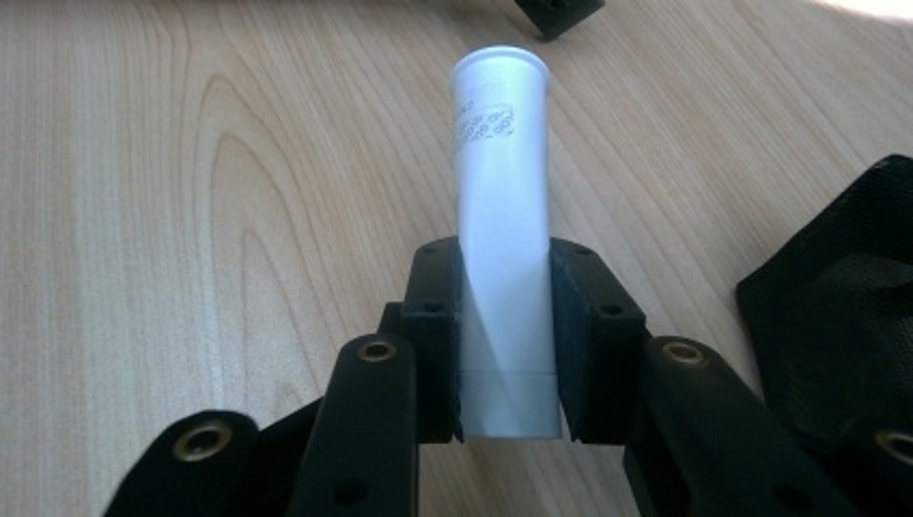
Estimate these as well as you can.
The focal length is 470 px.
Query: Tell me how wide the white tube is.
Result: 2.0 cm
